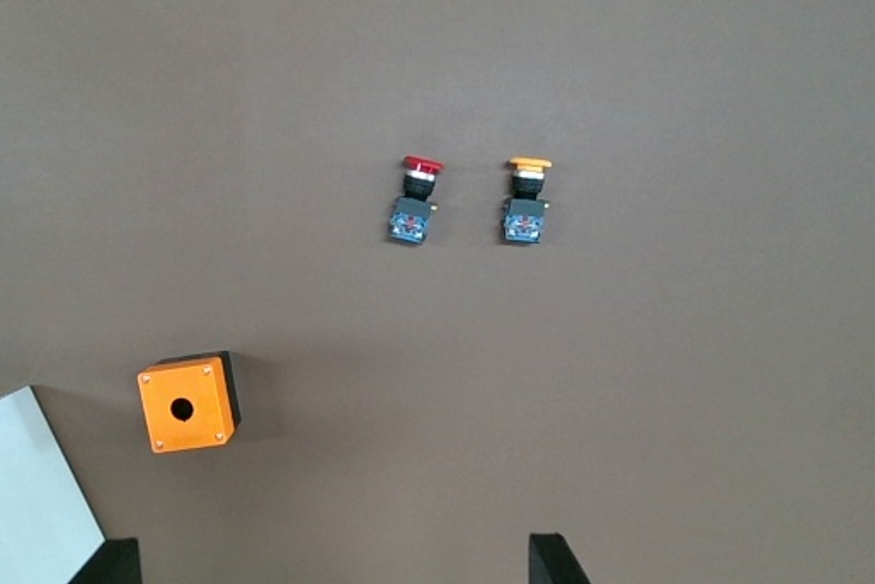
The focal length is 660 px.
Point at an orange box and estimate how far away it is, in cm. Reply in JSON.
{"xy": [188, 394], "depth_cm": 60.6}
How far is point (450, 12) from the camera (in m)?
0.610
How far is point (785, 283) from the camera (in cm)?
63.7
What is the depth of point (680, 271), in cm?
63.8
